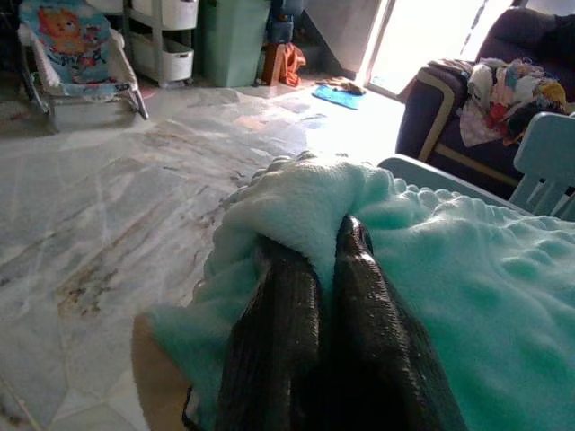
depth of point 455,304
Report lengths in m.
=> It's 0.096 metres away.
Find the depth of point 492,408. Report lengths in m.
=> I'd estimate 0.078 metres.
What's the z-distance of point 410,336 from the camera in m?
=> Maybe 0.060 metres.
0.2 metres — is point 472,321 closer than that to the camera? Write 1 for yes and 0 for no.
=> 1
